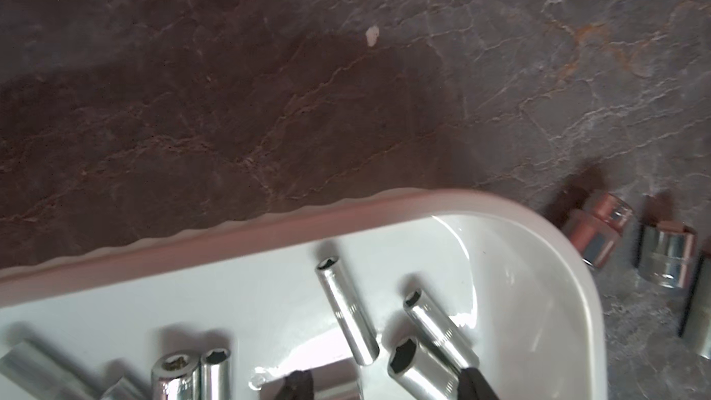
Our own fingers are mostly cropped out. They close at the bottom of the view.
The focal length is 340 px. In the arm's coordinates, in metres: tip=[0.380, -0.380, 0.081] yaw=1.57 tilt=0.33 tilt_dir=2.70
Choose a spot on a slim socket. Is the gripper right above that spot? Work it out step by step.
Slim socket: pixel (55, 383)
Spot straight below the gripper: (364, 285)
Error right in the picture ≈ -0.126 m
Error up in the picture ≈ -0.029 m
Picture right, in the arm's axes = (cos(yaw), sin(yaw)) = (cos(1.57), sin(1.57)) = (0.001, 1.000)
Picture up, in the arm's axes = (-sin(yaw), cos(yaw)) = (-1.000, 0.001)
Move = error right × picture right + error up × picture up = -0.126 × (0.001, 1.000) + (-0.029) × (-1.000, 0.001) = (0.029, -0.126) m
Target = tip + move = (0.380, -0.380) + (0.029, -0.126) = (0.409, -0.506) m
Distance to move = √(0.029² + (-0.126)²) = 0.129 m
Lined up (within 0.02 m)? 0.129 ≥ 0.02, so no
